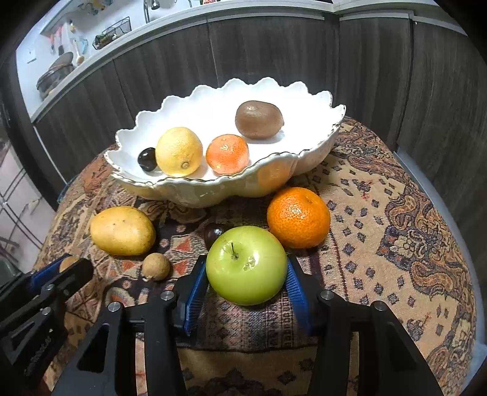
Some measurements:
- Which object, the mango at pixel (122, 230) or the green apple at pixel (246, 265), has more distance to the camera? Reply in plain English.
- Comparing the green apple at pixel (246, 265) and the mango at pixel (122, 230), the more distant object is the mango.
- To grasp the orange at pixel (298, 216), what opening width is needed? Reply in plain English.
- To fit around the orange at pixel (298, 216), the fingers should spread 4.5 cm.
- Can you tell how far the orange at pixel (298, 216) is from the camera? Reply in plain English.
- In this image, the depth of the orange at pixel (298, 216) is roughly 11.7 cm.
